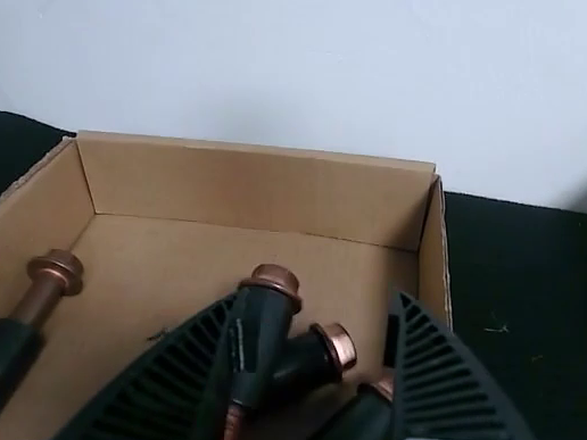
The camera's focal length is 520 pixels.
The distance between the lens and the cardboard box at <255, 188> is two hundred twelve millimetres.
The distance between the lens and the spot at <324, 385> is one hundred seventy millimetres.
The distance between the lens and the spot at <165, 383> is ninety-three millimetres.
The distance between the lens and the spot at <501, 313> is two hundred four millimetres.
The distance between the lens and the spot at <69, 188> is two hundred eleven millimetres.
